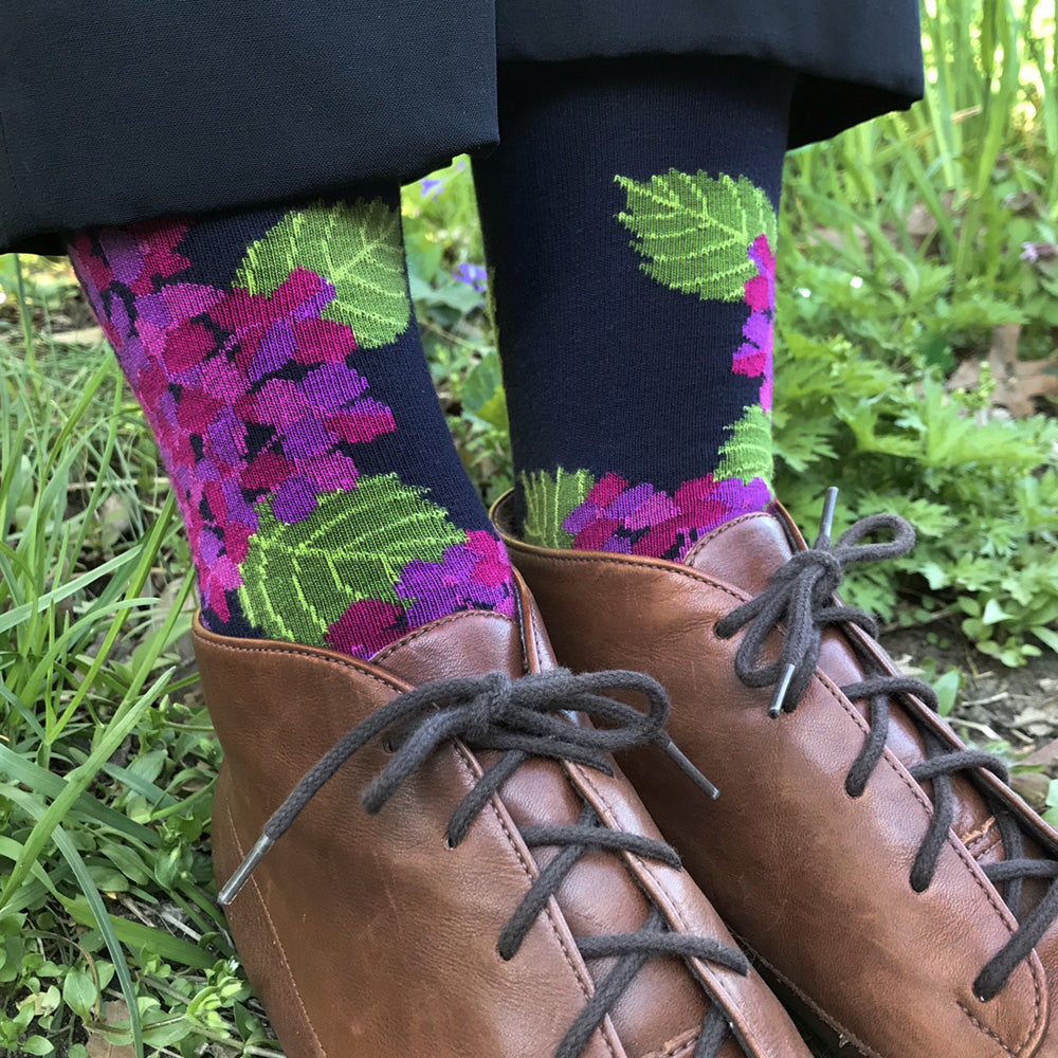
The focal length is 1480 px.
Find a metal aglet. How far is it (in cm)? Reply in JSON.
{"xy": [244, 871], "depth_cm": 37.5}
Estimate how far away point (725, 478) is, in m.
0.451
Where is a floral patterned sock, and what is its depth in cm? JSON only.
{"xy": [635, 294], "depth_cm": 45.4}
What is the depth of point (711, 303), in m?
0.455
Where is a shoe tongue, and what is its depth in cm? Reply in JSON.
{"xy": [753, 572], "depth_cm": 43.3}
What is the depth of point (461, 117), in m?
0.373
